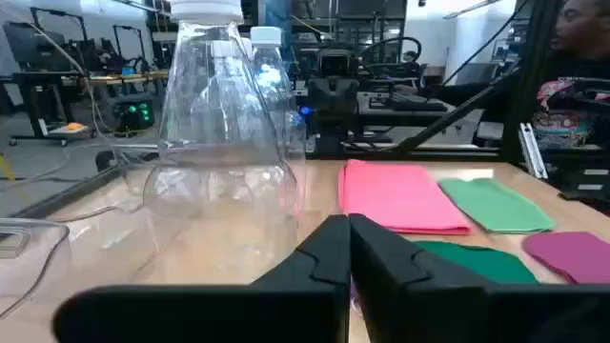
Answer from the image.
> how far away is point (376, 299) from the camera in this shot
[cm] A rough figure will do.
About 7 centimeters
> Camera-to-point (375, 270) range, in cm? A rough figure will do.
About 7 centimeters
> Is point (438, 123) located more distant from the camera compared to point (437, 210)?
Yes
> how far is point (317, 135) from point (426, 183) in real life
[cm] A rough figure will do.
About 27 centimeters
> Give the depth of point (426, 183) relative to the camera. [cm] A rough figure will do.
About 56 centimeters
